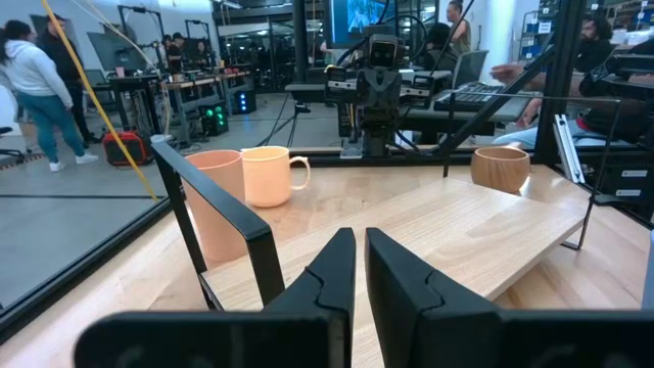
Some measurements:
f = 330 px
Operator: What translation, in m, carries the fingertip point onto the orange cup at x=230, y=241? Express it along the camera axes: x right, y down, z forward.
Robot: -0.136, 0.050, 0.311
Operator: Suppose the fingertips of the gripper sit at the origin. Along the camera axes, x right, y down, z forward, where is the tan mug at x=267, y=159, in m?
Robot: -0.110, -0.063, 0.423
